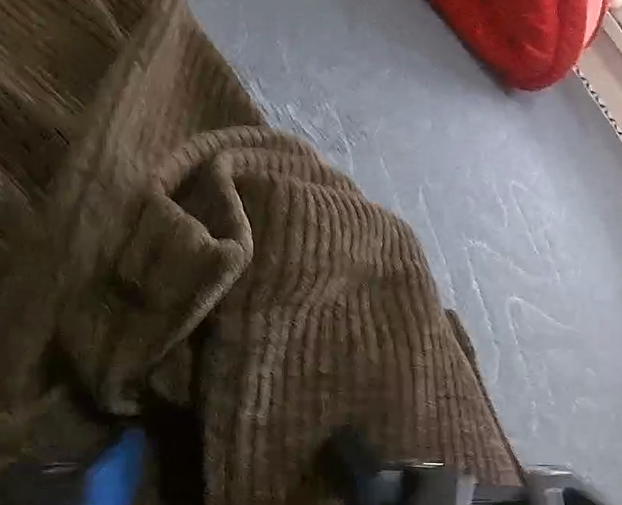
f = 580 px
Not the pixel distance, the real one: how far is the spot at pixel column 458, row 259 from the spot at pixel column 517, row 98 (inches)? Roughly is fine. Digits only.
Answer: 15
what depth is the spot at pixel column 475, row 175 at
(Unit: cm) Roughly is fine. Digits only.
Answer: 45
